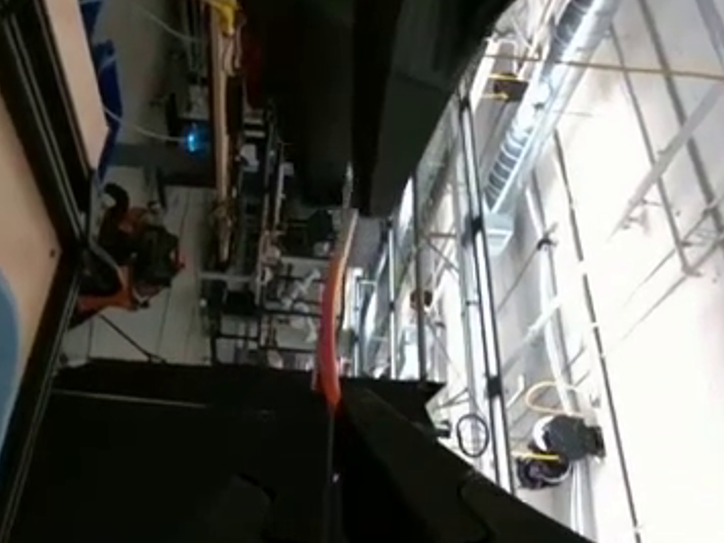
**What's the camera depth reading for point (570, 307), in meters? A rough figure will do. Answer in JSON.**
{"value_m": 4.8}

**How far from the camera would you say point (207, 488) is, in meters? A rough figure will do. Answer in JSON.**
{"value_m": 2.5}

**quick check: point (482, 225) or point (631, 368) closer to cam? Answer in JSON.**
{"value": "point (631, 368)"}

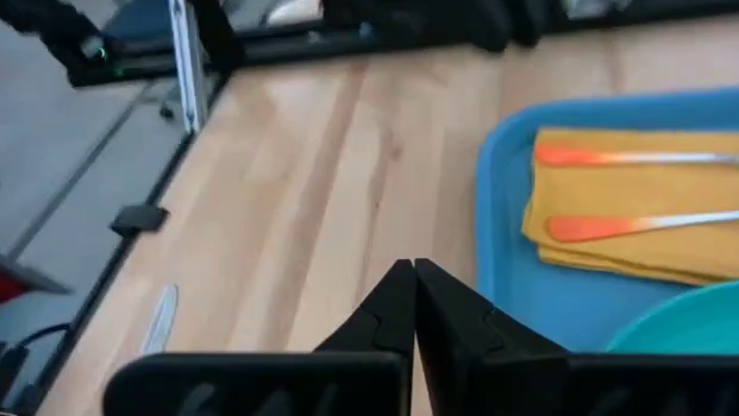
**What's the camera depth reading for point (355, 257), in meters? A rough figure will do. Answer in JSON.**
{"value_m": 0.3}

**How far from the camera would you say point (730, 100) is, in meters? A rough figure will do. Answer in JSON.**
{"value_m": 0.3}

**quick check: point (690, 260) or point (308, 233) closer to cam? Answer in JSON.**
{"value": "point (690, 260)"}

